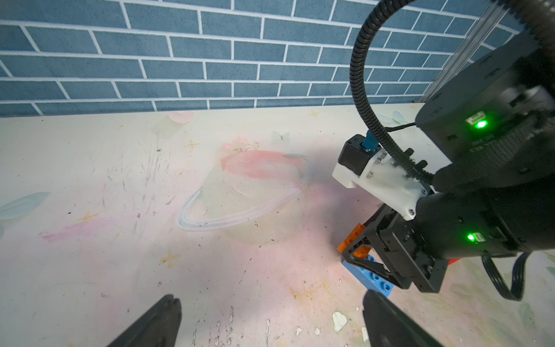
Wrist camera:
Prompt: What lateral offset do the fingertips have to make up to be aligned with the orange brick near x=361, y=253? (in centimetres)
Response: 11 cm to the right

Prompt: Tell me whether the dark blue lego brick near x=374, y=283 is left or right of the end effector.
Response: Right

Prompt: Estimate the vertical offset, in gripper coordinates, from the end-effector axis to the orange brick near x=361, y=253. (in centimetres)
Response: 9 cm down

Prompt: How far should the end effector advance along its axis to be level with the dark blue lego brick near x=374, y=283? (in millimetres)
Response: 98 mm

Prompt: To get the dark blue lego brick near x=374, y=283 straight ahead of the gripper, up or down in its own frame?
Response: Down

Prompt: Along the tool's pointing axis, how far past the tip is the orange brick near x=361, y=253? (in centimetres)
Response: 11 cm

